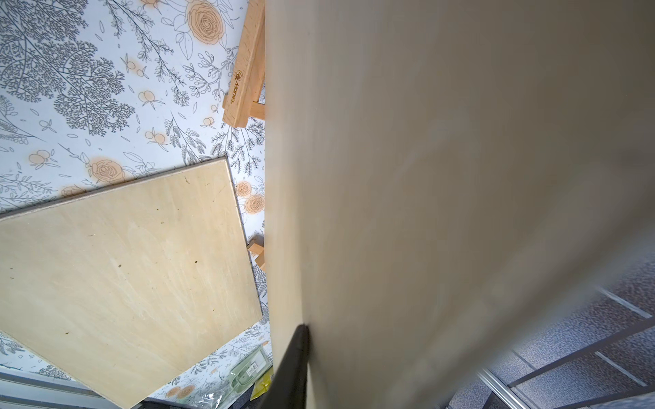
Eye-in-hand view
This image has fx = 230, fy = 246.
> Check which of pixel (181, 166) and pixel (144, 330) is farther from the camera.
pixel (144, 330)
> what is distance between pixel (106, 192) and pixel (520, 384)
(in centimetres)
around 108.0 cm
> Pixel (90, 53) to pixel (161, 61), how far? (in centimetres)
around 5.7 cm
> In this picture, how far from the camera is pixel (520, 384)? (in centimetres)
around 69.5 cm
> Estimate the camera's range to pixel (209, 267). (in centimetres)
around 43.2 cm
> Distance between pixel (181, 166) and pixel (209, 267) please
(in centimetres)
around 19.4 cm
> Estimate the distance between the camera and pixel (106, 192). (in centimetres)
around 27.9 cm
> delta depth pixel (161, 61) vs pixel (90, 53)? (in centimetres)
around 3.5 cm
